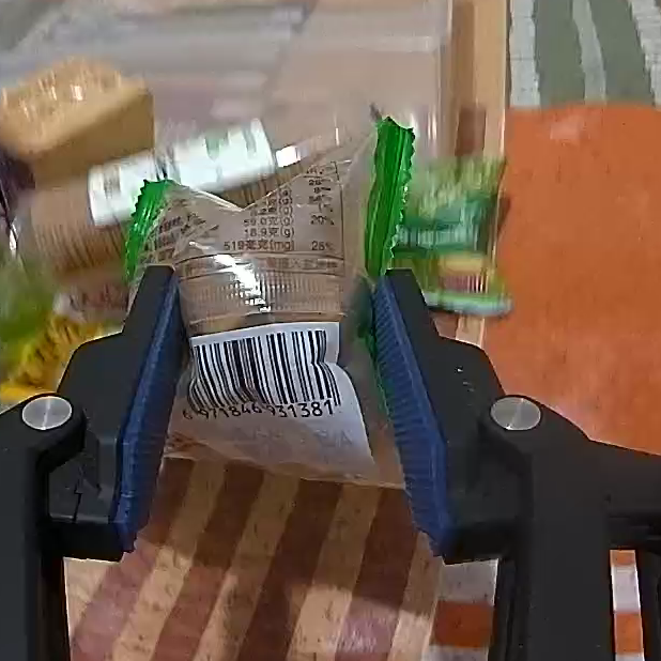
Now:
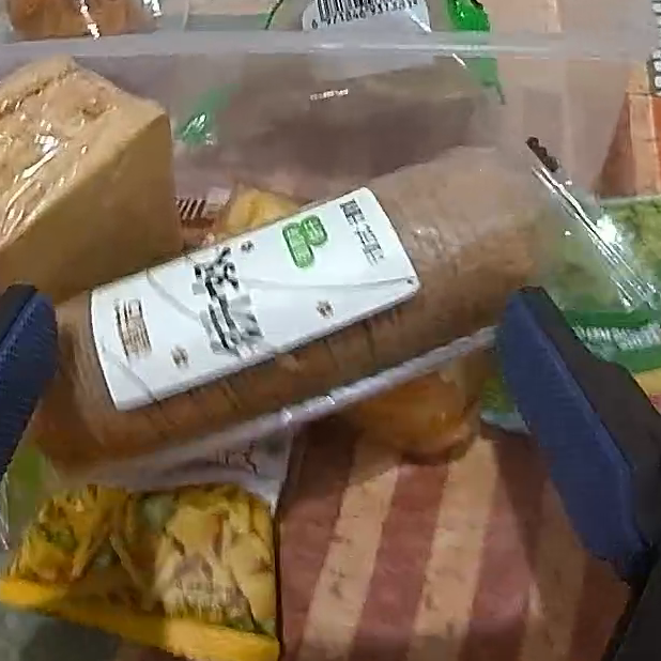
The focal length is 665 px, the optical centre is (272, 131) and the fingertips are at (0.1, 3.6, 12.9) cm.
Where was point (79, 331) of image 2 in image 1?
[81, 189]
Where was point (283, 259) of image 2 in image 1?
[202, 151]
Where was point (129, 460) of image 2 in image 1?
[100, 272]
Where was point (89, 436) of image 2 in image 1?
[77, 252]
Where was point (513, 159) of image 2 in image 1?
[358, 115]
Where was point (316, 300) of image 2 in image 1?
[215, 169]
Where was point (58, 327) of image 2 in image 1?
[71, 188]
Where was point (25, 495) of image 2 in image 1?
[34, 310]
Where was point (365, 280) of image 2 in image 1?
[245, 160]
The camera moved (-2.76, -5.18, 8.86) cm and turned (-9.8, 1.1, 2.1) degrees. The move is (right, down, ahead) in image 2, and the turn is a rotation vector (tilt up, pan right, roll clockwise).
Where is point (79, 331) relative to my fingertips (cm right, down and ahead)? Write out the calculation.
Match in image 1: (81, 189)
Lens distortion: noticeable, but triangulation still works here
With the camera's turn undone = (81, 189) rotated by (9.8, -1.1, -2.1) degrees = (67, 82)
Shift in y = 82 - 331 = -249 px
Pixels from centre = 82 - 131 = -49 px
Depth = (focal length × move down - pixels from centre × move ahead) / shift = (665 × (-5.18) - (-49) × 8.86) / (-249) = (-3444.7 - (-434.14)) / (-249) = -3010.56 / (-249) = 12.1 cm
Right of the camera ≈ -3.7 cm
Down from the camera ≈ 3.9 cm
From the fingertips = (right, down, depth) - fingertips = (-3.7, 3.9, 12.1) - (0.1, 3.6, 12.9) = (-3.8, 0.3, -0.8) cm
If I closed now, would that point be between the fingertips? maybe
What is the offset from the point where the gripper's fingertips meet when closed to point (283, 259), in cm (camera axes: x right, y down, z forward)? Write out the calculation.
Match in image 1: (202, 151)
Lens distortion: small
With the camera's turn undone = (202, 151) rotated by (9.8, -1.1, -2.1) degrees = (187, 39)
Shift in y = 39 - 259 = -220 px
Pixels from centre = 39 - 131 = -92 px
Depth = (focal length × move down - pixels from centre × move ahead) / shift = (665 × (-5.18) - (-92) × 8.86) / (-220) = (-3444.7 - (-815.12)) / (-220) = -2629.58 / (-220) = 12.0 cm
Right of the camera = (x - centre x) × depth / focal length = (283 - 272) × 12.0 / 665 = 0.2 cm
Down from the camera = (y - centre y) × depth / focal length = (259 - 131) × 12.0 / 665 = 2.3 cm
From the fingertips = (right, down, depth) - fingertips = (0.2, 2.3, 12.0) - (0.1, 3.6, 12.9) = (0.1, -1.3, -0.9) cm
If I closed now, would that point be between the fingertips? maybe
